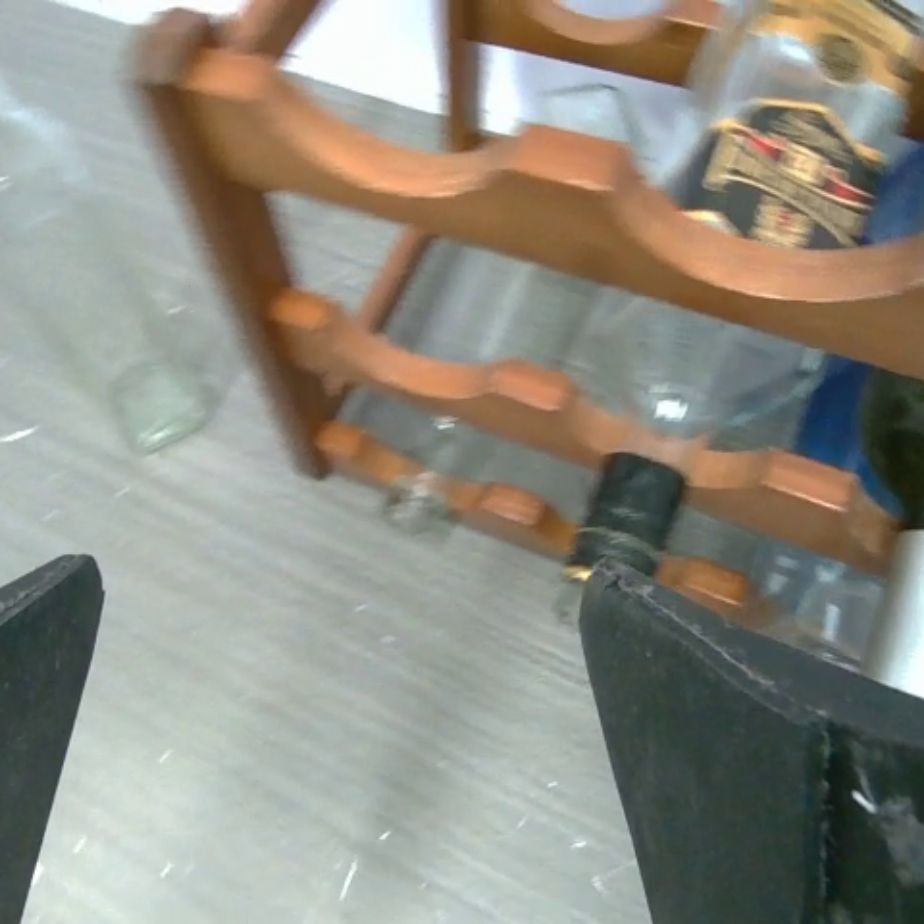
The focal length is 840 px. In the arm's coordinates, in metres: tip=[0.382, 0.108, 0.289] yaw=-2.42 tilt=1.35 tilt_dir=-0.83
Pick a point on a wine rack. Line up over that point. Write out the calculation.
Wine rack: at (538, 193)
Going straight down, the gripper lands at: (400, 777)
Gap right in the picture ~ 0.048 m
Gap up in the picture ~ 0.099 m
Picture right, in the arm's axes = (cos(yaw), sin(yaw)) = (cos(-2.42), sin(-2.42)) = (-0.751, -0.661)
Picture up, in the arm's axes = (-sin(yaw), cos(yaw)) = (0.661, -0.751)
Move = gap right * picture right + gap up * picture up = 0.048 * (-0.751, -0.661) + 0.099 * (0.661, -0.751) = (0.029, -0.106) m
Goal = tip + move = (0.382, 0.108) + (0.029, -0.106) = (0.411, 0.002) m
Distance to move = sqrt(0.029**2 + (-0.106)**2) = 0.110 m
Already lined up (within 0.02 m)? 0.110 >= 0.02, so no
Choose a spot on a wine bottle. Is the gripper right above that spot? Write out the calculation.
Wine bottle: at (799, 77)
Going straight down, the gripper lands at: (400, 777)
Gap right in the picture ~ 0.156 m
Gap up in the picture ~ 0.201 m
Picture right, in the arm's axes = (cos(yaw), sin(yaw)) = (cos(-2.42), sin(-2.42)) = (-0.751, -0.661)
Picture up, in the arm's axes = (-sin(yaw), cos(yaw)) = (0.661, -0.751)
Move = gap right * picture right + gap up * picture up = 0.156 * (-0.751, -0.661) + 0.201 * (0.661, -0.751) = (0.016, -0.254) m
Goal = tip + move = (0.382, 0.108) + (0.016, -0.254) = (0.398, -0.146) m
Distance to move = sqrt(0.016**2 + (-0.254)**2) = 0.255 m
Lined up (within 0.02 m)? 0.255 >= 0.02, so no
